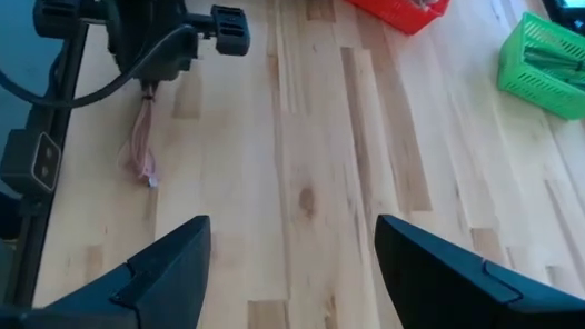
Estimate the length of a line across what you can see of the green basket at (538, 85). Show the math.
Real size ≈ 12.0 cm
Opposite edges: (544, 107), (577, 35)
Apparent size = √((577 - 544)² + (107 - 35)²) = 79 px
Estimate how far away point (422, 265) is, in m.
0.080
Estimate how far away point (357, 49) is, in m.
0.497
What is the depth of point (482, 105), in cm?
50.7
